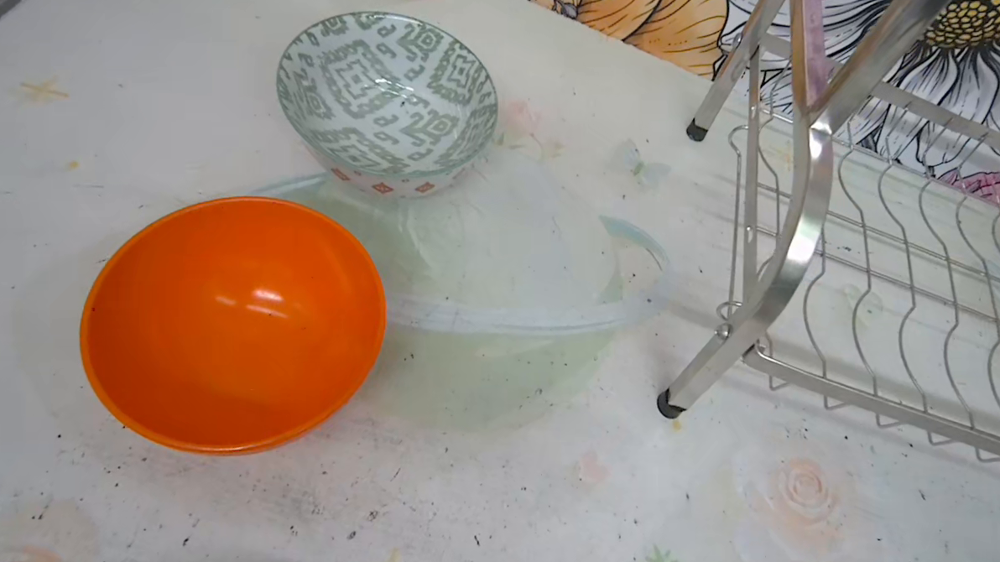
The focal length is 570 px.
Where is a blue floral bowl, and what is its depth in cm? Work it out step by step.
Pixel: (389, 99)
Endpoints: (321, 158), (452, 36)
Span in pixels = √((452 - 321)² + (158 - 36)²) = 179 px
Actual span ≈ 10.6 cm
Depth = focal length · actual span / span in pixels = 570 · 10.6 / 179 = 33.8 cm
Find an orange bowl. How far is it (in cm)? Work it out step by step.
Pixel: (232, 325)
Endpoints: (233, 198), (233, 453)
Span in pixels = 453 - 198 = 255 px
Actual span ≈ 11.1 cm
Depth = focal length · actual span / span in pixels = 570 · 11.1 / 255 = 24.8 cm
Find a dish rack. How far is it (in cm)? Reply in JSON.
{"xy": [859, 241], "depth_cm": 46.0}
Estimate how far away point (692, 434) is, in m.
0.34
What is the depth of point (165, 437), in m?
0.21
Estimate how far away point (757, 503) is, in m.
0.33
